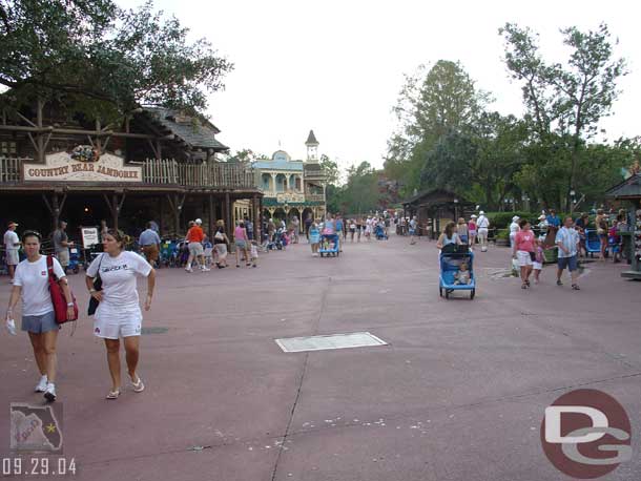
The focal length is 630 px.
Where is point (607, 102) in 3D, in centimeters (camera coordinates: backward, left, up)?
(-2789, -1274, 613)

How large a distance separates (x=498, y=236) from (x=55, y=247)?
20091mm

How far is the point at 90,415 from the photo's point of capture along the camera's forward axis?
18.9 ft

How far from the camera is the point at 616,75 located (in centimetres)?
2755

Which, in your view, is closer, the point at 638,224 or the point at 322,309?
the point at 322,309

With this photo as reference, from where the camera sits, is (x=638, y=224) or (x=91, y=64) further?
(x=638, y=224)

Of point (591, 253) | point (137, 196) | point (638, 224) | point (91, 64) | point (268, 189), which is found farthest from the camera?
point (268, 189)

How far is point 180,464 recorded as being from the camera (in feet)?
15.0

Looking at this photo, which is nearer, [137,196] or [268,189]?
[137,196]

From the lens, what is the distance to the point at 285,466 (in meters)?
4.49

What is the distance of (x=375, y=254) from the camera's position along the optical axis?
87.4 feet

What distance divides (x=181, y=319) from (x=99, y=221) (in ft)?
63.8

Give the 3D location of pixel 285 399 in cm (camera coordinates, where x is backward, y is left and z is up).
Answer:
(-611, 34, -155)

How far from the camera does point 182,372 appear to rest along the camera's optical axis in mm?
7289

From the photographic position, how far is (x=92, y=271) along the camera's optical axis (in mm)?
6445

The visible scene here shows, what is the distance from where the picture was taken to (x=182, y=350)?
8.48m

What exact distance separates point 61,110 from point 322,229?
1204 centimetres

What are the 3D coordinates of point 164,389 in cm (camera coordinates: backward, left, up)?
(-659, 164, -156)

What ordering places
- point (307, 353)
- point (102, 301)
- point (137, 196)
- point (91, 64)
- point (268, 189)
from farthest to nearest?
1. point (268, 189)
2. point (137, 196)
3. point (91, 64)
4. point (307, 353)
5. point (102, 301)

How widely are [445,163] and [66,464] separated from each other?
135 ft

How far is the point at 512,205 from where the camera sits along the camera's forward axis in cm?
5647

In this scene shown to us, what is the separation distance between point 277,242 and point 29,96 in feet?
64.3

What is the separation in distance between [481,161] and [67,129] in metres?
25.8
